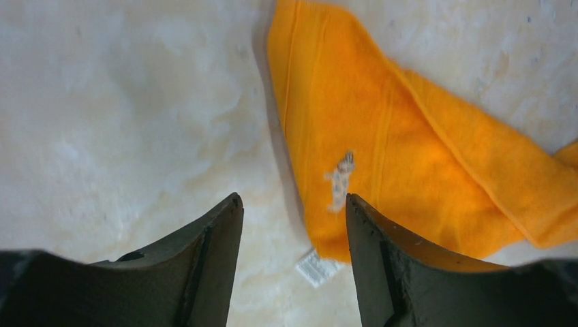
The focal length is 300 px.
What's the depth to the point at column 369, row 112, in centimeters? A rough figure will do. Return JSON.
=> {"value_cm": 21}
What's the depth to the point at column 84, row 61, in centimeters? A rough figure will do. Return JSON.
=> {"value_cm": 15}
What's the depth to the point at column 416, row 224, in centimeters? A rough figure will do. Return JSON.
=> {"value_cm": 24}
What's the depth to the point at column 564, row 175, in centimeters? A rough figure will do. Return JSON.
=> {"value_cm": 27}
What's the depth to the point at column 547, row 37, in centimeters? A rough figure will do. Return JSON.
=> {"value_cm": 24}
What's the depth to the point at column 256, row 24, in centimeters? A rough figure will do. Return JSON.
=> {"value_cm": 17}
